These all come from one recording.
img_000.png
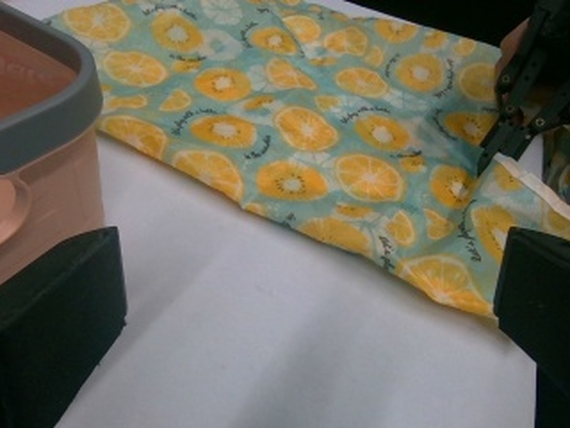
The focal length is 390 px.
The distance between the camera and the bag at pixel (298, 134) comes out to 11.2 inches.
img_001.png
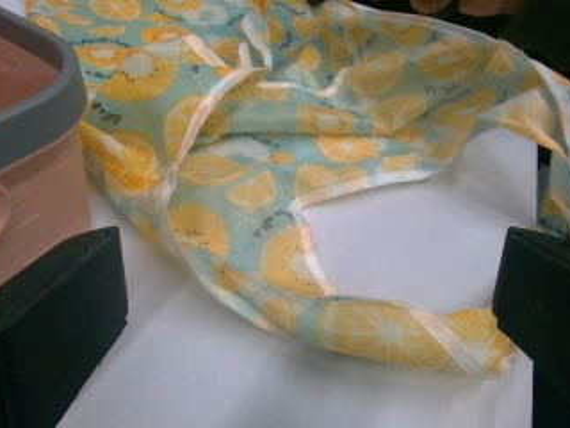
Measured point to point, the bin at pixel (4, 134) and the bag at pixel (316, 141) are 7.9 inches apart.
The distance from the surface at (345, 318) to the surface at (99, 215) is 5.4 inches.
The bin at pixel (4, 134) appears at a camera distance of 4.3 inches.
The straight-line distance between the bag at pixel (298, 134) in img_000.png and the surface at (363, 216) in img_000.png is 3.5 inches.
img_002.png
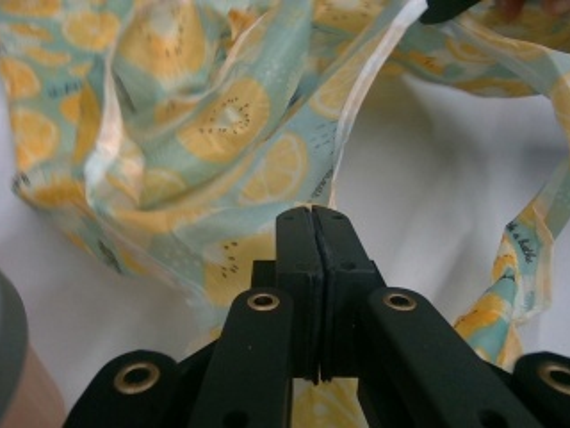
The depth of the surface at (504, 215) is 10.3 inches.
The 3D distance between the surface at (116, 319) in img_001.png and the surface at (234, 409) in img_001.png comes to 3.5 inches.
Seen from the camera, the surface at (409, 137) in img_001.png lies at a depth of 12.0 inches.
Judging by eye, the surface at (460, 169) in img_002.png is 11.1 inches from the camera.
